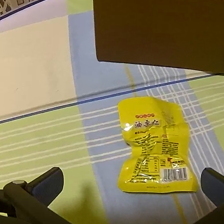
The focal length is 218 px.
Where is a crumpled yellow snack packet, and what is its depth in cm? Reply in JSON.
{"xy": [155, 148], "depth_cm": 21.7}
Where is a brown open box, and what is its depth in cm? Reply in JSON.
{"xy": [196, 28], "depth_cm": 22.2}
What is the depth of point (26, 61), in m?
0.273
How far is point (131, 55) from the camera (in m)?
0.269
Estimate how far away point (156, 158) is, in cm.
21.5
